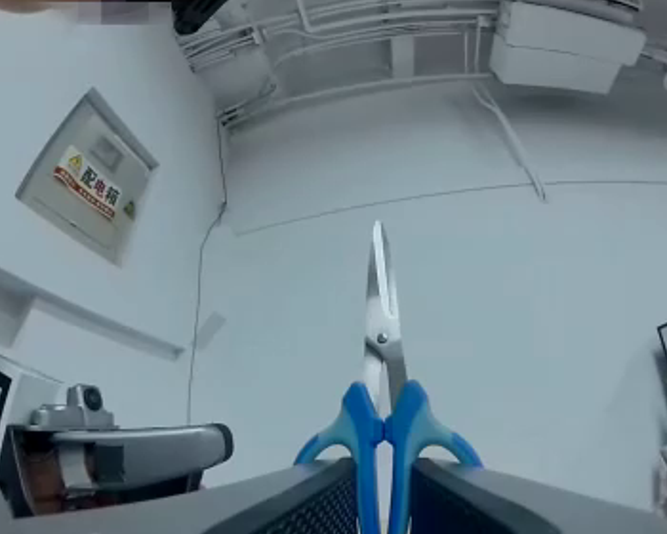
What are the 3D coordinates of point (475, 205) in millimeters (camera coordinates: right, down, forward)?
(695, -330, 1331)

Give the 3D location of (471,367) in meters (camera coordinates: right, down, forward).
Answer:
(0.527, 0.377, 0.968)

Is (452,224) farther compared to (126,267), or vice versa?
(452,224)

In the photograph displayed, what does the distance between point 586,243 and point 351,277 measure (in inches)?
45.86

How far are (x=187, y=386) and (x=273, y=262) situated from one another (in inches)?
28.19

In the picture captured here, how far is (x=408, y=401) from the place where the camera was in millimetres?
99

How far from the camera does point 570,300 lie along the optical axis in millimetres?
979

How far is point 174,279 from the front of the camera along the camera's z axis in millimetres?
1251

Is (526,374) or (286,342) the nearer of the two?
(526,374)

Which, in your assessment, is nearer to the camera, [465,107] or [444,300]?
[444,300]

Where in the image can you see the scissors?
(384, 439)

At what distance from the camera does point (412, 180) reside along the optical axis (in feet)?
4.921

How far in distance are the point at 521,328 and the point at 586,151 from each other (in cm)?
135.3

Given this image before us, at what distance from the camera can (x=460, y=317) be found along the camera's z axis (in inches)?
42.44

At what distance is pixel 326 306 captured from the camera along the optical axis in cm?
125.6

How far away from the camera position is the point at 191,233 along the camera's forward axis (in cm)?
143.0

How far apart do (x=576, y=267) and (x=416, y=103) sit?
1.485m

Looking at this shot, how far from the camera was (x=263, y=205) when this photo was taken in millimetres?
1662
